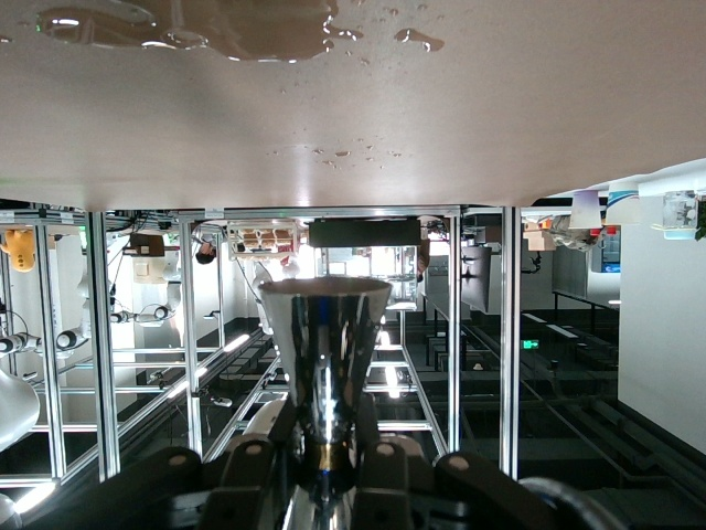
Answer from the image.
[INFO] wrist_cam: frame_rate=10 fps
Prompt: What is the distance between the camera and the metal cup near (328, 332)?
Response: Approx. 11.9 cm

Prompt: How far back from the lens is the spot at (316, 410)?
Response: Approx. 12.5 cm

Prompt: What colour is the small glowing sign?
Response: The small glowing sign is green.

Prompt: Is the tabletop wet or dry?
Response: Wet

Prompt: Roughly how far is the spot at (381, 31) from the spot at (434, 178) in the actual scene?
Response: Approx. 50.7 cm

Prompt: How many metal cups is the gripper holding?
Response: Just one

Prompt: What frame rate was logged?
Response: The logged frame rate was 10 fps.

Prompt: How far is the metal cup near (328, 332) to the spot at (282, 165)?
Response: Approx. 46.2 cm

